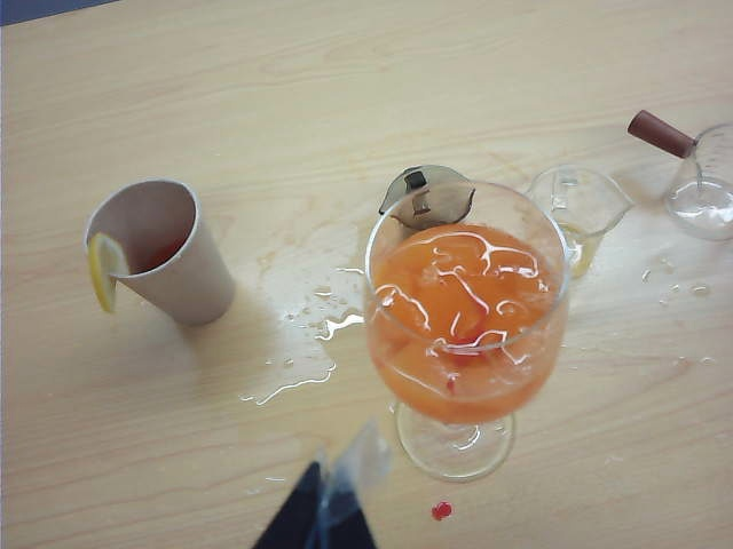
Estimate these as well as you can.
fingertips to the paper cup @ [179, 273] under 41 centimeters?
yep
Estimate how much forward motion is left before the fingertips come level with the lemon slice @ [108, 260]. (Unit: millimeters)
Estimated 206 millimeters.
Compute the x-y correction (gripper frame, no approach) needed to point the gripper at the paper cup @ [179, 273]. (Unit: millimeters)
Shift 116 millimeters left and 78 millimeters down.
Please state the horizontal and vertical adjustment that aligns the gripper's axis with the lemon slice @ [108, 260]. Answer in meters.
Shift 0.150 meters left and 0.061 meters down.
